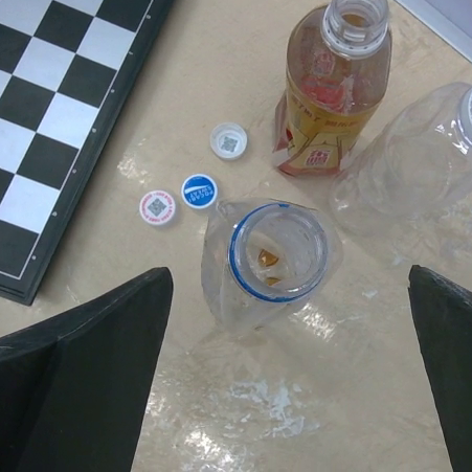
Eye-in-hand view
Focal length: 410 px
Coming at the bottle @ (339, 48) from the same side as the white cap @ (227, 136): is that the left or right in the camera image?
1: left
2: right
1
If the bottle @ (339, 48) and the white cap @ (227, 136) were packed in a box in reverse order from how the photo shows them, which side would the white cap @ (227, 136) be on, left or right?
1: left
2: right
2
Compared with the white cap @ (227, 136), does the bottle @ (339, 48) need the focus ring turned more toward infinity?
1: no
2: yes
1
If the camera were focused on the white cap @ (227, 136), would switching to the bottle @ (339, 48) mean focusing nearer?
1: yes
2: no
1
